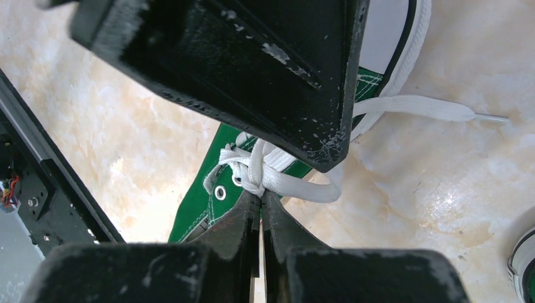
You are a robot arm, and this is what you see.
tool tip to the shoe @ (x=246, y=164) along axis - 0.3 inches
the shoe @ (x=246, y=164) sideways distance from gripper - left: 0.3 inches
